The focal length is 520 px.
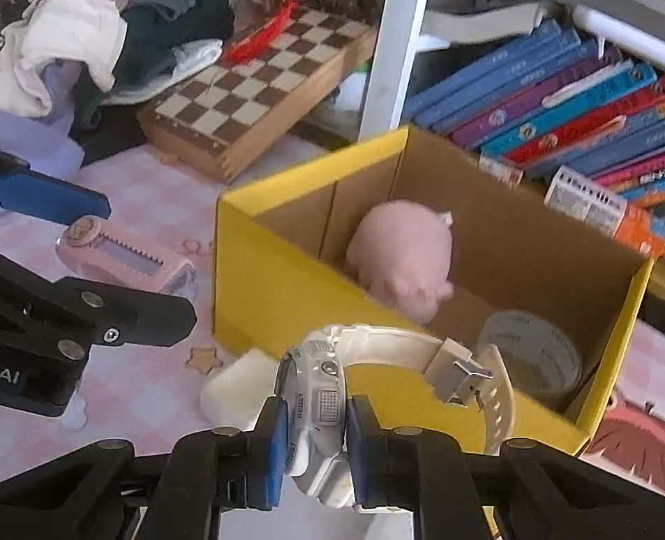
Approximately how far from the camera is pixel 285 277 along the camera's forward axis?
28.3 cm

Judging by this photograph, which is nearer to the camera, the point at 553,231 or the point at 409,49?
the point at 553,231

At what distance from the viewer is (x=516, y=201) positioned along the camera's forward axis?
39.7 centimetres

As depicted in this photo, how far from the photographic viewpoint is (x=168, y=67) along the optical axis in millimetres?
578

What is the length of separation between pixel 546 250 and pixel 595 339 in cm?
8.4

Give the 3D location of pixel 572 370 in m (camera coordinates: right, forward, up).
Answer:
(0.176, 0.348, -0.072)

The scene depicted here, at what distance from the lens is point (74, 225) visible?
193 millimetres

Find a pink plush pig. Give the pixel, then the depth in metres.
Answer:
(404, 257), 0.379 metres

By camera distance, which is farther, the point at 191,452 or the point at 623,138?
the point at 623,138

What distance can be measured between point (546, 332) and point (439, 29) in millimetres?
348

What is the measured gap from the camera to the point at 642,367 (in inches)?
16.65

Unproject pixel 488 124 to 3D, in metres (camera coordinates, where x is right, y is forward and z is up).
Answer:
(0.187, 0.587, 0.174)

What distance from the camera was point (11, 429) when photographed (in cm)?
27.1

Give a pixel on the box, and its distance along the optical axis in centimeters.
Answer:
[275,267], 28.6 centimeters

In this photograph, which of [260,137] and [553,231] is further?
[260,137]

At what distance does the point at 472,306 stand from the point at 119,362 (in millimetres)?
290

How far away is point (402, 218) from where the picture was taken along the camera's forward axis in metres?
0.401

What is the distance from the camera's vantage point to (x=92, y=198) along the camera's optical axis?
20.5cm

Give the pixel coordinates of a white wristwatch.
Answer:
(324, 400)

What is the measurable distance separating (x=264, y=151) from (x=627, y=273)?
0.418 metres
